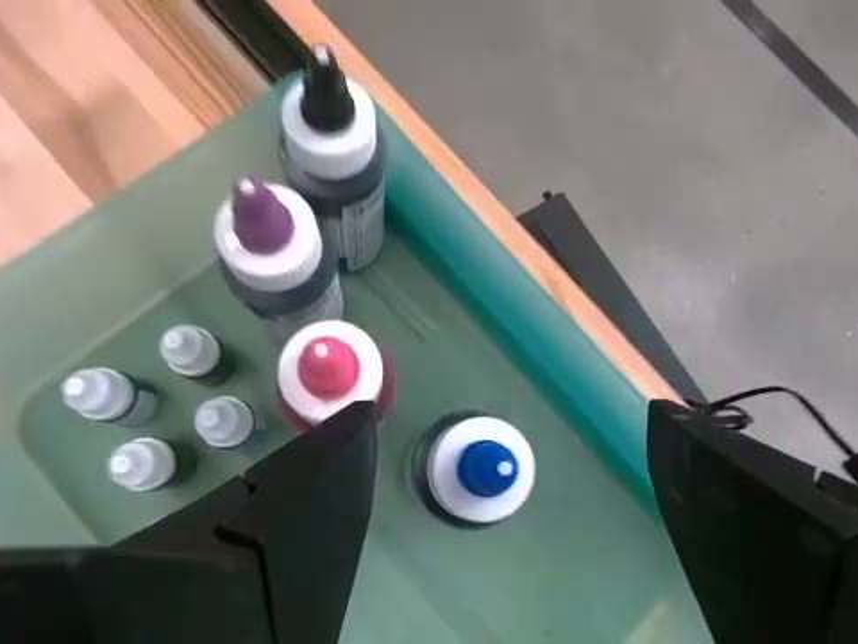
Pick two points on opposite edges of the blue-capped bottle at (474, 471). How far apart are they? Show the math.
Actual span: about 2.9 cm
Edges: (474, 412), (474, 526)
Span in pixels = 526 - 412 = 114 px
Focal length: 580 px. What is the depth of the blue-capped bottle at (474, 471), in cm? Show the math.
Depth = focal length * actual span / span in pixels = 580 * 2.9 / 114 = 14.8 cm
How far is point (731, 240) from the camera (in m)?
1.163
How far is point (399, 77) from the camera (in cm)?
116.3
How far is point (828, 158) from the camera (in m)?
1.240
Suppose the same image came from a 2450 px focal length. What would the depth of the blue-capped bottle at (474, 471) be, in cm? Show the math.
Depth = focal length * actual span / span in pixels = 2450 * 2.9 / 114 = 62.3 cm
